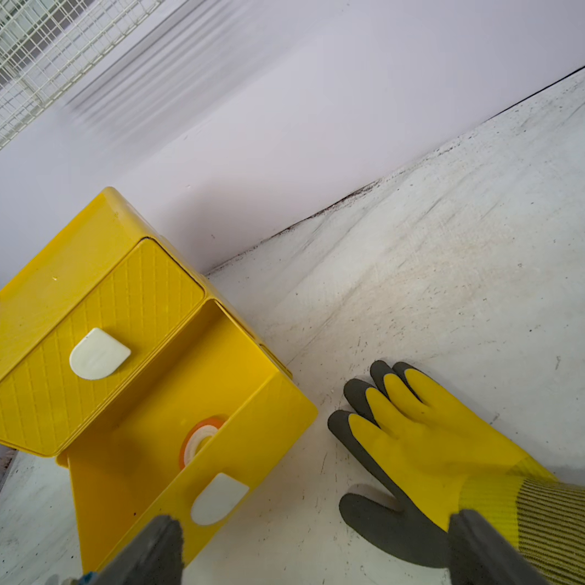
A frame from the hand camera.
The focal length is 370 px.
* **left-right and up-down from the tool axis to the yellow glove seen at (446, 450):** 10.4cm to the right and 12.4cm down
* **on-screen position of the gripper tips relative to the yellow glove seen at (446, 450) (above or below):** below
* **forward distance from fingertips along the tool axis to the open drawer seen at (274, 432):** 15.1cm
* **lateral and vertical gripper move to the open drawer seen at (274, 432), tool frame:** 2.8cm to the left and 10.6cm down
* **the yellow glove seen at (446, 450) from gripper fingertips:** 22.3cm
